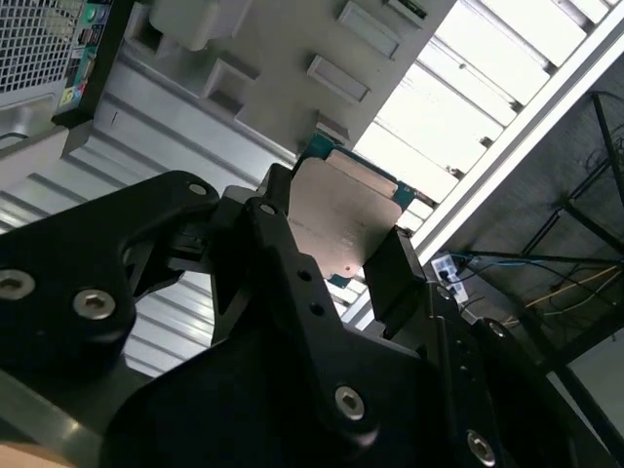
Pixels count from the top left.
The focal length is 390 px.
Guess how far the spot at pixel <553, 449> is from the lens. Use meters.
The camera is 0.081 m from the spot at pixel <553, 449>.

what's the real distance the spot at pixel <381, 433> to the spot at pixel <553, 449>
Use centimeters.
4.4 cm or so.

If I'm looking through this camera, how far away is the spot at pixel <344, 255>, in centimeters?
I'd say 15.1 cm.

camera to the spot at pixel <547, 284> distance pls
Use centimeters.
That's 140.9 cm.

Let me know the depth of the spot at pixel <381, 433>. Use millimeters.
Its depth is about 65 mm.

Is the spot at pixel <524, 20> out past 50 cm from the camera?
No.

